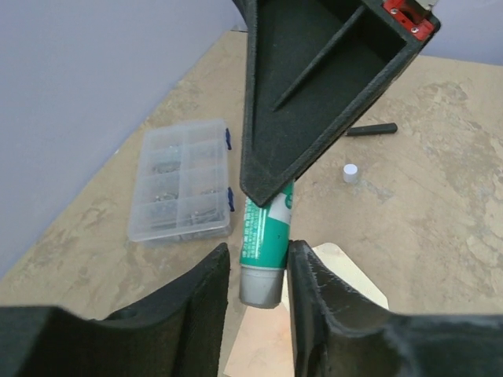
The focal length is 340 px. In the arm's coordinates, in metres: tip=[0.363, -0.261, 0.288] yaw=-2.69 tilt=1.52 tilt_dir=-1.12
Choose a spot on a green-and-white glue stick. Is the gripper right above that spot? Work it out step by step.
Green-and-white glue stick: pixel (268, 219)
Spot straight below the gripper: (263, 246)
Gap right in the picture ≈ 0.006 m
Gap up in the picture ≈ -0.001 m
Picture right, in the arm's axes = (cos(yaw), sin(yaw)) = (cos(-2.69), sin(-2.69)) = (-0.900, -0.436)
Picture up, in the arm's axes = (-sin(yaw), cos(yaw)) = (0.436, -0.900)
Move = gap right × picture right + gap up × picture up = 0.006 × (-0.900, -0.436) + (-0.001) × (0.436, -0.900) = (-0.006, -0.002) m
Target = tip + move = (0.363, -0.261) + (-0.006, -0.002) = (0.357, -0.263) m
Length of the move = √((-0.006)² + (-0.002)²) = 0.006 m
Lined up (within 0.02 m)? 0.006 < 0.02, so yes
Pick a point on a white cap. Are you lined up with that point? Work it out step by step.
White cap: pixel (349, 168)
Spot straight below the gripper: (263, 246)
Gap right in the picture ≈ 0.073 m
Gap up in the picture ≈ 0.256 m
Picture right, in the arm's axes = (cos(yaw), sin(yaw)) = (cos(-2.69), sin(-2.69)) = (-0.900, -0.436)
Picture up, in the arm's axes = (-sin(yaw), cos(yaw)) = (0.436, -0.900)
Move = gap right × picture right + gap up × picture up = 0.073 × (-0.900, -0.436) + 0.256 × (0.436, -0.900) = (0.046, -0.262) m
Target = tip + move = (0.363, -0.261) + (0.046, -0.262) = (0.409, -0.523) m
Length of the move = √(0.046² + (-0.262)²) = 0.266 m
Lined up (within 0.02 m)? 0.266 ≥ 0.02, so no
